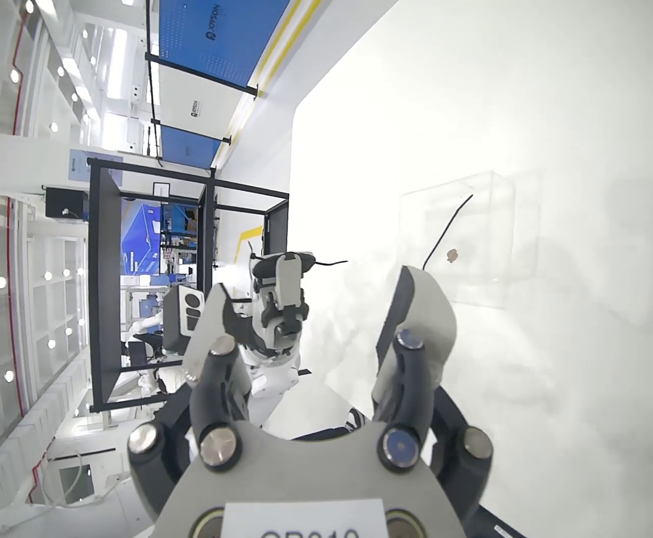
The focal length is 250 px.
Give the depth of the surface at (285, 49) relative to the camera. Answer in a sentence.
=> The surface at (285, 49) sits about 2.13 metres away.
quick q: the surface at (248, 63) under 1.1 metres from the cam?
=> No
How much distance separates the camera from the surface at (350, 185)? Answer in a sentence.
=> The depth is 0.41 metres.
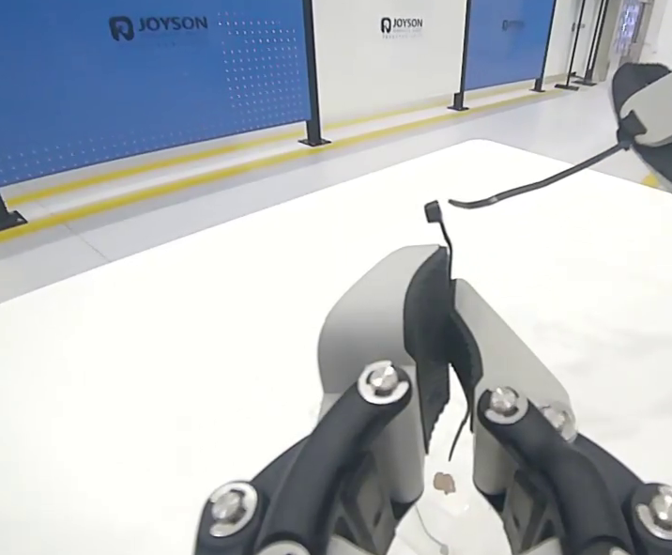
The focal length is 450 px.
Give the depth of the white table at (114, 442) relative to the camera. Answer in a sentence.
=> The white table at (114, 442) sits about 0.28 metres away.
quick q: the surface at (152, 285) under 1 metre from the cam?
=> Yes
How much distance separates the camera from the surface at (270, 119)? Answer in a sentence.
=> The depth is 2.33 metres.
